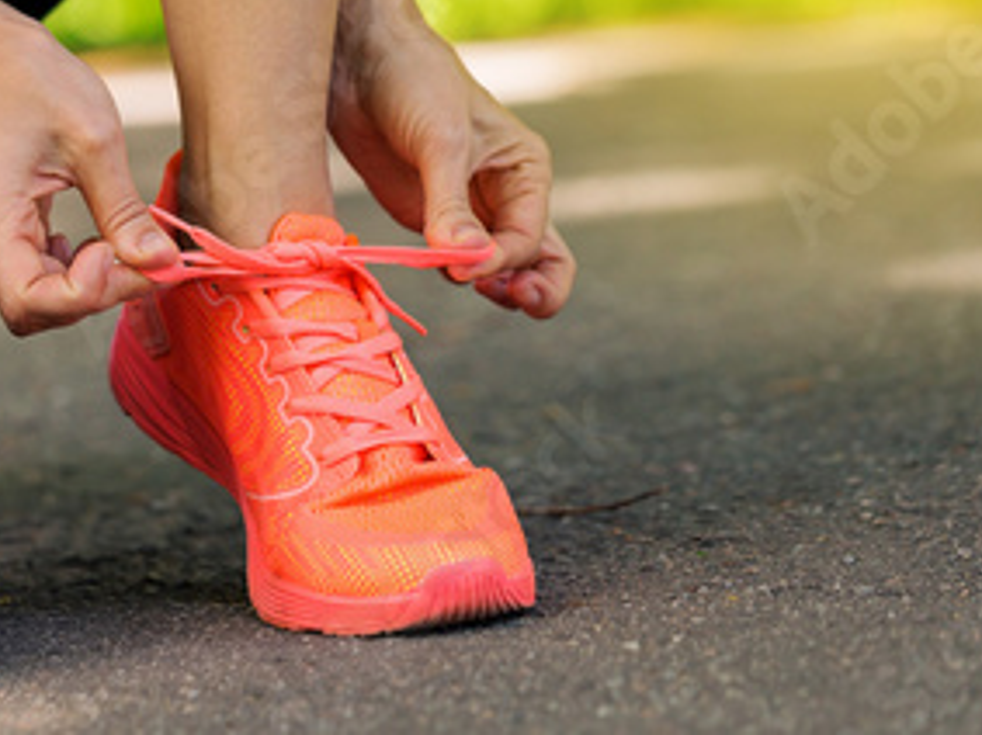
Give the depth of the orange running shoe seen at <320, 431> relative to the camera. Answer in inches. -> Approximately 45.8 in.
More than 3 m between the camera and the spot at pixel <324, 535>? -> Nope.
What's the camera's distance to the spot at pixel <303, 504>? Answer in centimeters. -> Approximately 115.0 cm.
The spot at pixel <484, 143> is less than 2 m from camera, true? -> Yep.
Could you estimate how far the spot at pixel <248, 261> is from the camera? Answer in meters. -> Approximately 1.183 m.
